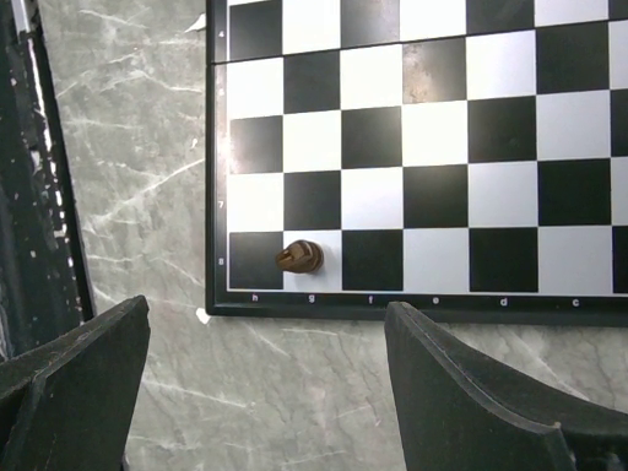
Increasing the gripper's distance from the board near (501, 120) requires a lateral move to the left.
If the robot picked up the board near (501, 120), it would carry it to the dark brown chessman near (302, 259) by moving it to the left in the frame.
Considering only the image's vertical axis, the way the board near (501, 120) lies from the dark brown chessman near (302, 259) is up.
